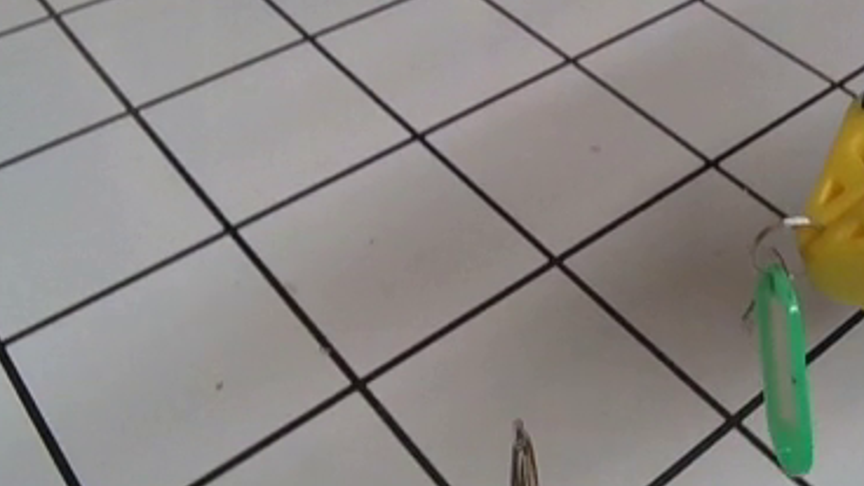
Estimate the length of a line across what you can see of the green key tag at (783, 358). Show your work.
Physical size ≈ 5.0 cm
Edges: (773, 266), (797, 476)
Size in the image = √((797 - 773)² + (476 - 266)²) = 211 px
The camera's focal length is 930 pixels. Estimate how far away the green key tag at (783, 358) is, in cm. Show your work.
Distance from the camera = focal length × physical size / size in the image = 930 × 5.0 / 211 = 22.0 cm
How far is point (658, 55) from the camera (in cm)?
50.1
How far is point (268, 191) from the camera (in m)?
0.42
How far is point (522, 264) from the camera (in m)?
0.40
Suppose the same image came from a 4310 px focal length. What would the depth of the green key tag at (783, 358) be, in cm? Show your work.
Distance from the camera = focal length × physical size / size in the image = 4310 × 5.0 / 211 = 102.1 cm
